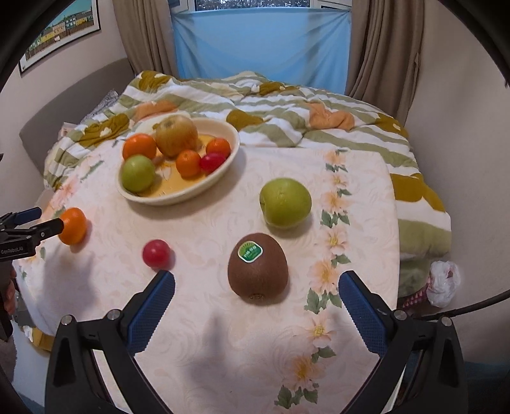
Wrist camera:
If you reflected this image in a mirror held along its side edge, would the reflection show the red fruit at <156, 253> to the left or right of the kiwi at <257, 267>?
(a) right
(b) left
(a) right
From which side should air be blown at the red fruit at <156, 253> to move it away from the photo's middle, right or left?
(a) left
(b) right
(b) right
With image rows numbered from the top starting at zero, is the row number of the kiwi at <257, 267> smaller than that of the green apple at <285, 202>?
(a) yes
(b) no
(b) no
